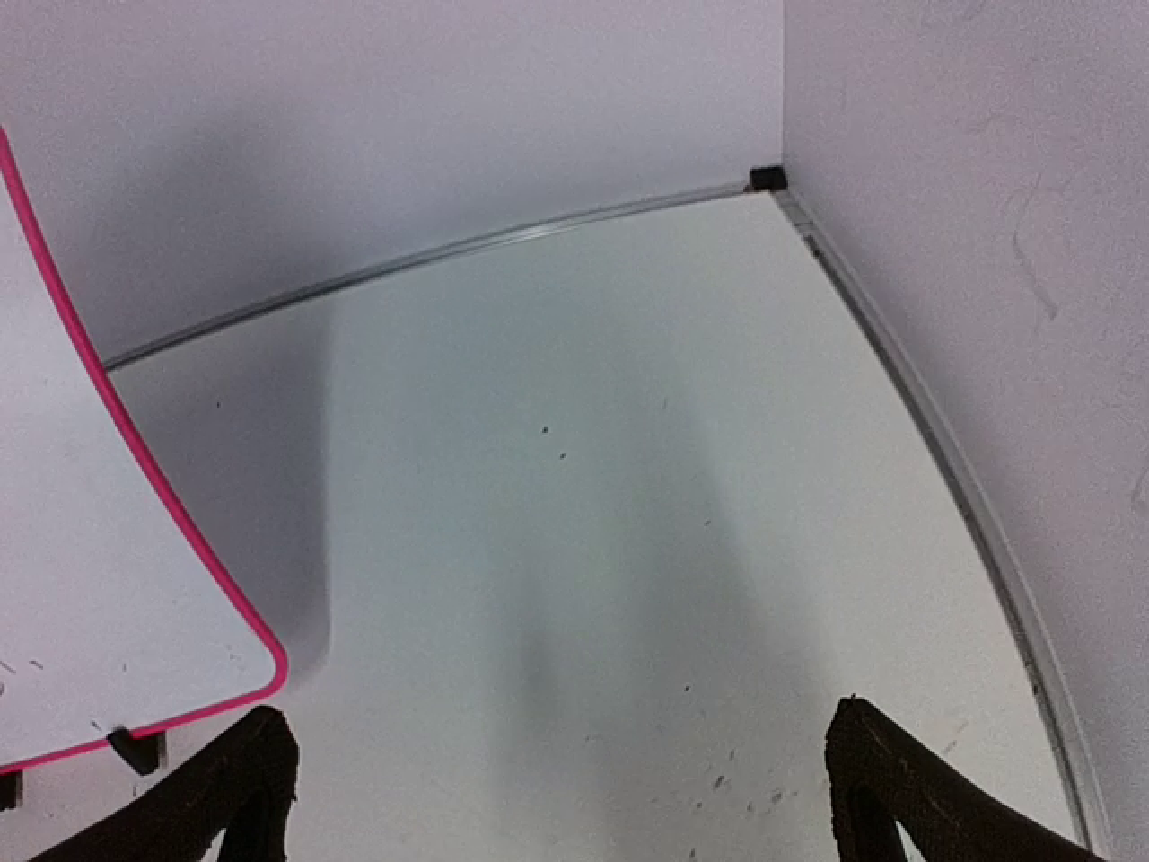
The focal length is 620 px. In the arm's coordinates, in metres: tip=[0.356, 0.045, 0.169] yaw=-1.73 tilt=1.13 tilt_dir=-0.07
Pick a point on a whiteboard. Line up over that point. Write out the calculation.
Whiteboard: pixel (130, 629)
Spot straight below the gripper: (646, 798)
Offset right in the image ≈ -0.227 m
Offset up in the image ≈ 0.053 m
Image right, in the arm's axes = (cos(yaw), sin(yaw)) = (cos(-1.73), sin(-1.73)) = (-0.159, -0.987)
Image up, in the arm's axes = (-sin(yaw), cos(yaw)) = (0.987, -0.159)
Move = offset right × image right + offset up × image up = -0.227 × (-0.159, -0.987) + 0.053 × (0.987, -0.159) = (0.088, 0.216) m
New position = tip + move = (0.356, 0.045) + (0.088, 0.216) = (0.444, 0.261) m
Length of the move = √(0.088² + 0.216²) = 0.233 m
Lined up before the move (within 0.02 m)? 0.233 ≥ 0.02, so no
